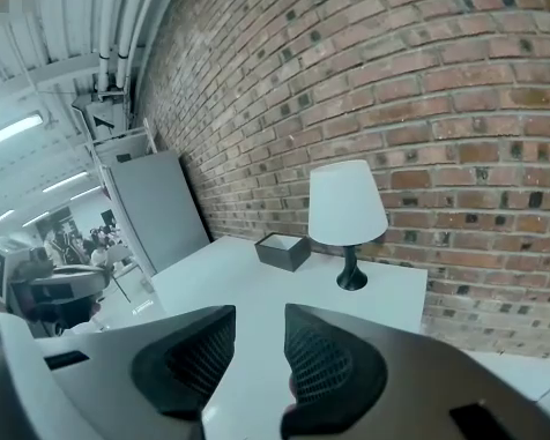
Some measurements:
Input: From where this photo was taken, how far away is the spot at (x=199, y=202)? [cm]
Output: about 137.2 centimeters
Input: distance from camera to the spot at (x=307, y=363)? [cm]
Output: about 7.8 centimeters
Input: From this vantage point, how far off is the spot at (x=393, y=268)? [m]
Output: about 0.513 meters
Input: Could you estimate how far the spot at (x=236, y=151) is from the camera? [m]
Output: about 0.813 meters
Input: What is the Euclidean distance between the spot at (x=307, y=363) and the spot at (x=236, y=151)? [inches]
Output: about 34.2 inches
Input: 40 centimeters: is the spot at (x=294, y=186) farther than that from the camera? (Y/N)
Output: Y
